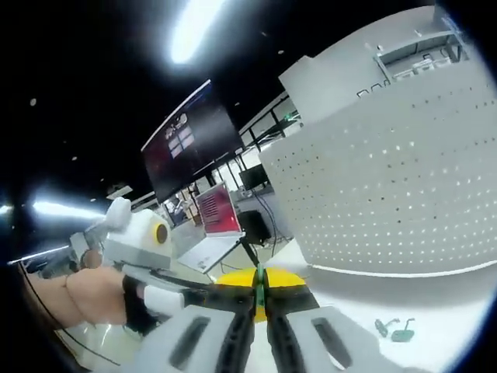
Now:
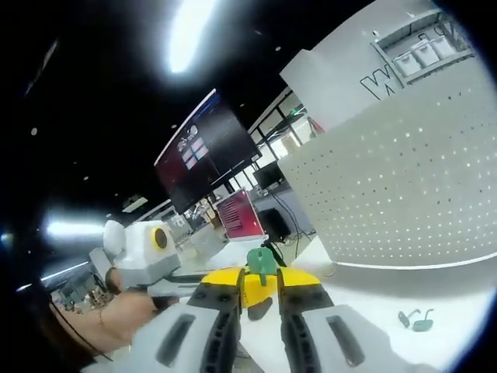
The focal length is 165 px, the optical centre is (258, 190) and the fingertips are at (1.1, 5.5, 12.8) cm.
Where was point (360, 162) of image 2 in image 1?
[344, 158]
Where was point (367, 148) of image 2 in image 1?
[352, 143]
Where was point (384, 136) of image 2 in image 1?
[370, 131]
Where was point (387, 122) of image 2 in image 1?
[375, 117]
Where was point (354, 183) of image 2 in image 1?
[335, 180]
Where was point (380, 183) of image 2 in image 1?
[362, 182]
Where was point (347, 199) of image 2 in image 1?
[326, 197]
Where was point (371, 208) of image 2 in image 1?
[350, 208]
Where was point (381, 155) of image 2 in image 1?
[366, 152]
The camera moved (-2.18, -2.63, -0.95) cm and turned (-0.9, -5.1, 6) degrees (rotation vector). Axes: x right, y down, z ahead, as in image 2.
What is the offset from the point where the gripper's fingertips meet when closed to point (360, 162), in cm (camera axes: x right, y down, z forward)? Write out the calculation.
Match in image 1: (344, 158)
Lens distortion: large, but it has little effect on this depth
With the camera's turn undone = (344, 158) rotated by (0.9, 5.1, -6) degrees = (360, 143)
Shift in y = 143 − 162 = -19 px
Pixels from centre = 143 − 190 = -47 px
Depth = (focal length × move down − pixels from centre × move ahead) / shift = (165 × (-2.63) − (-47) × (-0.95)) / (-19) = (-433.95 − 44.65) / (-19) = -478.6 / (-19) = 25.2 cm
Right of the camera ≈ 18.3 cm
Down from the camera ≈ -5.0 cm
Offset = (right, down, depth) − fingertips = (18.3, -5.0, 25.2) − (1.1, 5.5, 12.8) = (17.2, -10.5, 12.4) cm
Between the fingers? no
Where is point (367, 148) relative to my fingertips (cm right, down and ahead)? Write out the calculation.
Match in image 1: (352, 143)
Lens distortion: large, but it has little effect on this depth
With the camera's turn undone = (352, 143) rotated by (0.9, 5.1, -6) degrees = (367, 126)
Shift in y = 126 − 148 = -22 px
Pixels from centre = 126 − 190 = -64 px
Depth = (focal length × move down − pixels from centre × move ahead) / shift = (165 × (-2.63) − (-64) × (-0.95)) / (-22) = (-433.95 − 60.8) / (-22) = -494.75 / (-22) = 22.5 cm
Right of the camera ≈ 18.2 cm
Down from the camera ≈ -7.0 cm
Offset = (right, down, depth) − fingertips = (18.2, -7.0, 22.5) − (1.1, 5.5, 12.8) = (17.1, -12.5, 9.7) cm
Between the fingers? no
